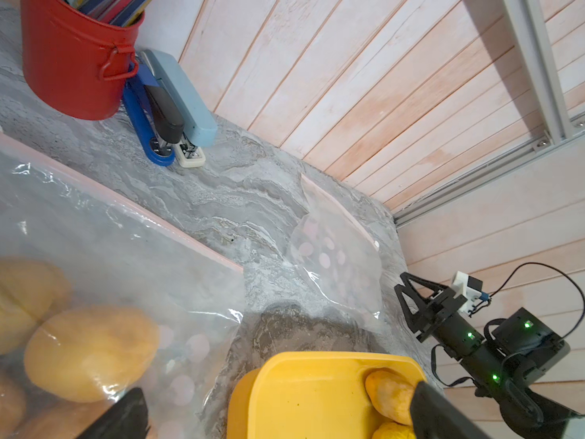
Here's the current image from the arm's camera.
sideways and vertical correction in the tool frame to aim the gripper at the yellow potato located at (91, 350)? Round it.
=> left by 12 cm, down by 4 cm
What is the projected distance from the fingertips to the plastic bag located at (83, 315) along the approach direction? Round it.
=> about 8 cm
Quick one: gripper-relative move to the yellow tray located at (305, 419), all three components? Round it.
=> right by 3 cm, down by 25 cm, forward by 15 cm
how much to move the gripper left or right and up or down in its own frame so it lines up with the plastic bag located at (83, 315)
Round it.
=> left by 13 cm, down by 3 cm
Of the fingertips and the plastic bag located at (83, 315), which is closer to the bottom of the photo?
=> the fingertips
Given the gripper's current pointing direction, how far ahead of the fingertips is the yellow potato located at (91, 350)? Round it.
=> about 6 cm
